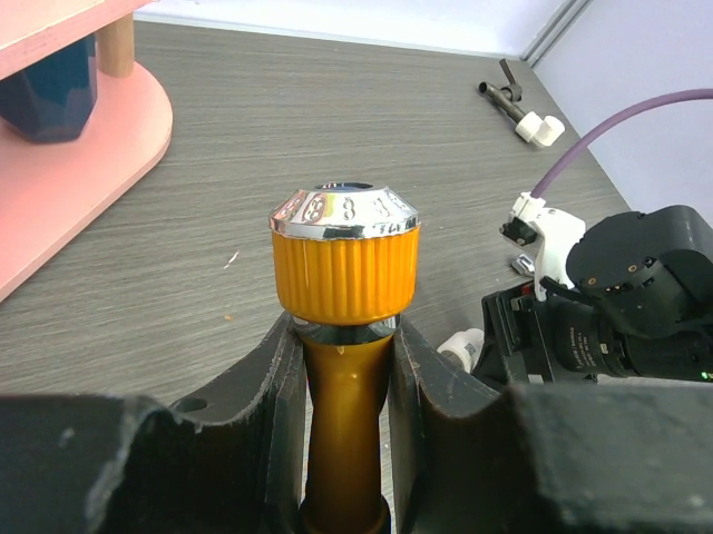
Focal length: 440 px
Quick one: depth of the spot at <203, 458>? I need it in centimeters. 4.8 cm
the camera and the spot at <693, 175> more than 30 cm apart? yes
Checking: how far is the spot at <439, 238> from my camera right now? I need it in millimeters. 515 mm
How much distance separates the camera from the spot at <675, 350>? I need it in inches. 10.3 in
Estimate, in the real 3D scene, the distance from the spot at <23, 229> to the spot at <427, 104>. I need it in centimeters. 52.0 cm
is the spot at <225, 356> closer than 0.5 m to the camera yes
